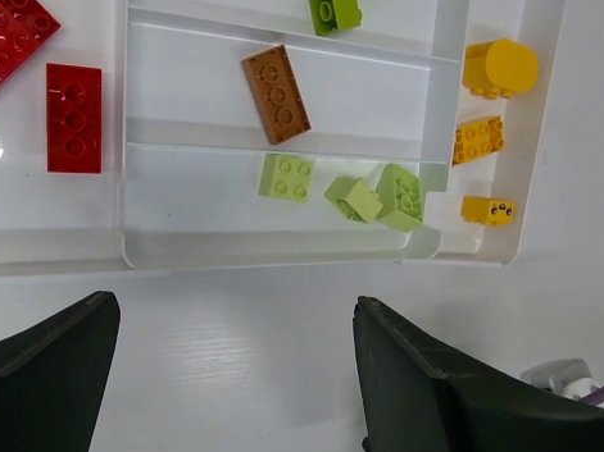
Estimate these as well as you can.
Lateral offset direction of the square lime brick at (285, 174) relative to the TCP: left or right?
right
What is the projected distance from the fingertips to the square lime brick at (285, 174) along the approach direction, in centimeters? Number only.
19.9
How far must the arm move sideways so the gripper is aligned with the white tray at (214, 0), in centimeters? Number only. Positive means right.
-2.0
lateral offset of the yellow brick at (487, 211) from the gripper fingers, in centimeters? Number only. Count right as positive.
21.5
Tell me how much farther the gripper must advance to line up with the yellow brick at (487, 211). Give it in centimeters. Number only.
22.9
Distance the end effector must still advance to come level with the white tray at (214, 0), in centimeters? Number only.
26.6
